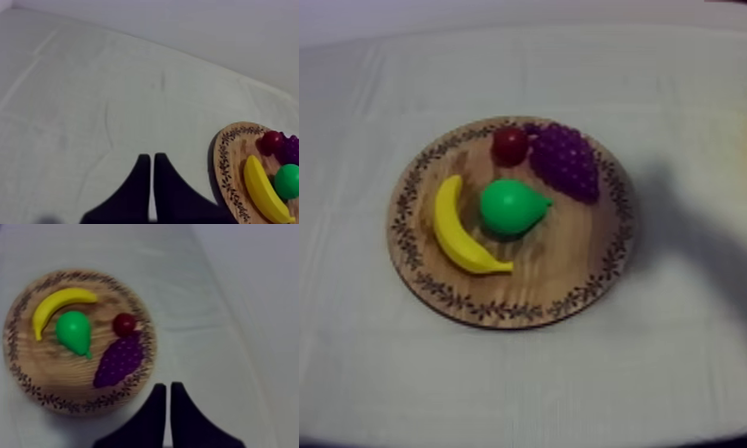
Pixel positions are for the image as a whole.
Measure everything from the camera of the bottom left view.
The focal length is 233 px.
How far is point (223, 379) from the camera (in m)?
0.530
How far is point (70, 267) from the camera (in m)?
0.453
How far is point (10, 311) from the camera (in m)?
0.356
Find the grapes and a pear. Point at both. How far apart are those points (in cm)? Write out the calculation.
Grapes: pixel (118, 361), depth ≈ 38.9 cm
Pear: pixel (74, 332), depth ≈ 37.2 cm
Difference across the image ≈ 9.1 cm
Depth difference = 38.9 − 37.2 = 1.7 cm
Total distance = √(difference across the image² + depth difference²) = √(9.1² + 1.7²) = 9.3 cm
